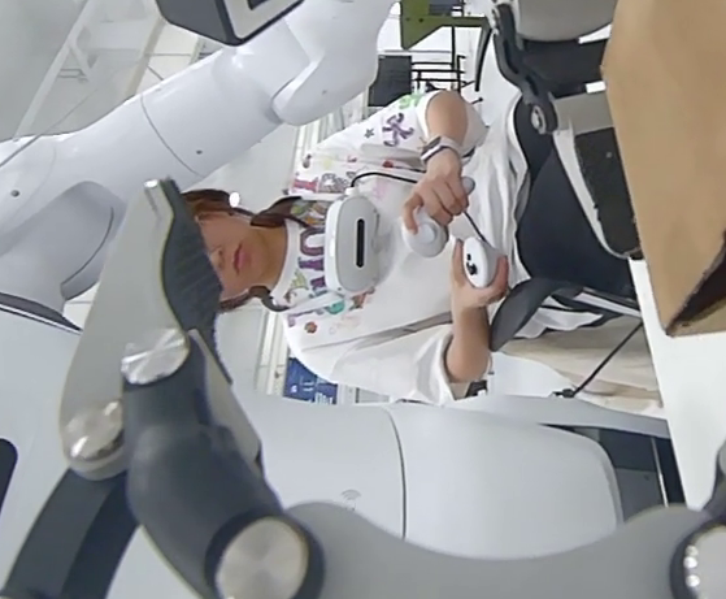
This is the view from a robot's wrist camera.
Which would the camera see as farther away: the spot at (205, 165) or the spot at (85, 503)?
Answer:
the spot at (205, 165)
What depth would a depth sensor at the camera report for the spot at (77, 433)?
Answer:
3.6 in
Tell me the depth offset from the spot at (685, 350) to the spot at (433, 250).
Answer:
24.8 in
Between the spot at (720, 101) and the spot at (725, 396), how far is it?
Answer:
9.7 in
Say the depth of the spot at (725, 396).
Answer:
11.1 in
How far would I have to move to get from the spot at (685, 350) to the spot at (85, 503) in a straight line?
Answer:
12.5 in
